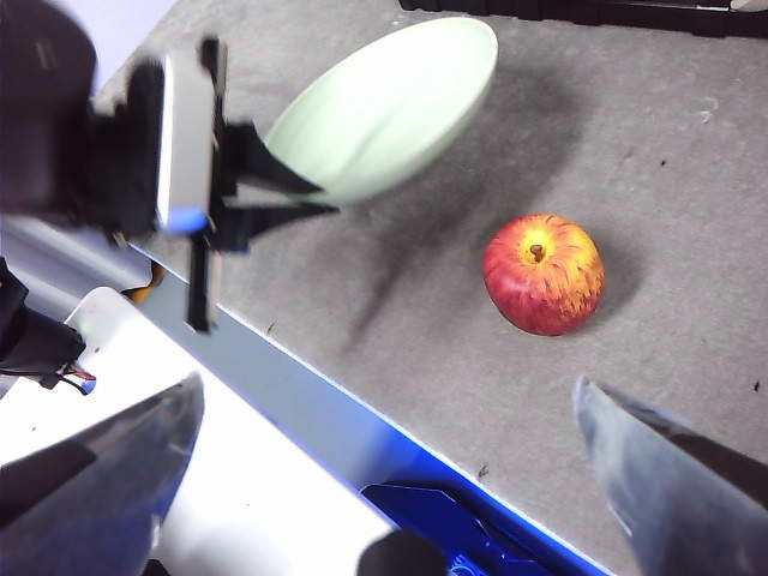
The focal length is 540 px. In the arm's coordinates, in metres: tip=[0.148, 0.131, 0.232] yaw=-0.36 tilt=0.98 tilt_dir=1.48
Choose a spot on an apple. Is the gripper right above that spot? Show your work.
Apple: pixel (545, 273)
Spot straight below the gripper: (532, 525)
Offset right in the image ≈ 0.034 m
Offset up in the image ≈ 0.122 m
Image right, in the arm's axes = (cos(yaw), sin(yaw)) = (cos(-0.36), sin(-0.36)) = (0.936, -0.352)
Image up, in the arm's axes = (-sin(yaw), cos(yaw)) = (0.352, 0.936)
Move = offset right × image right + offset up × image up = 0.034 × (0.936, -0.352) + 0.122 × (0.352, 0.936) = (0.075, 0.102) m
New position = tip + move = (0.148, 0.131) + (0.075, 0.102) = (0.223, 0.233) m
Distance to move = √(0.075² + 0.102²) = 0.127 m
Lined up (within 0.02 m)? 0.127 ≥ 0.02, so no
